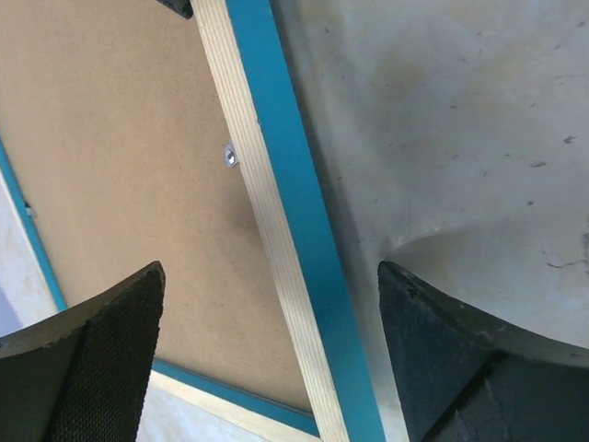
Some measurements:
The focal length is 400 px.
camera depth of the spot at (55, 47) (inches) = 9
the spot at (369, 54) depth (inches) = 5
the spot at (304, 395) / the spot at (233, 203) distance (inches) = 4
closer to camera (the spot at (274, 238) vs the spot at (431, 333)) = spot at (431, 333)
distance the spot at (55, 47) to the spot at (274, 238) (inches) = 8
the spot at (233, 203) depth (from camera) (inches) = 7
